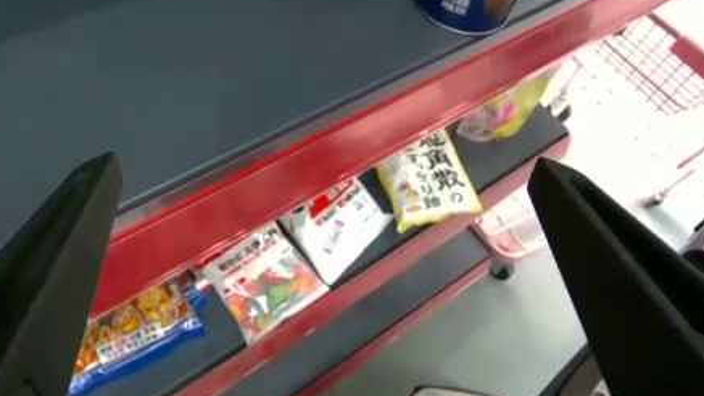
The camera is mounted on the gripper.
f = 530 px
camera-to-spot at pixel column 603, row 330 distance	11 centimetres
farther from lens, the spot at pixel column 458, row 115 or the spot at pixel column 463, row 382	the spot at pixel column 463, row 382
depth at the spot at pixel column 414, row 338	122 centimetres
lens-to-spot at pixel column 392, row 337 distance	111 centimetres
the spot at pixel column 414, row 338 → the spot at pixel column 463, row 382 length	14 centimetres
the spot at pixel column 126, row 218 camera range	24 centimetres
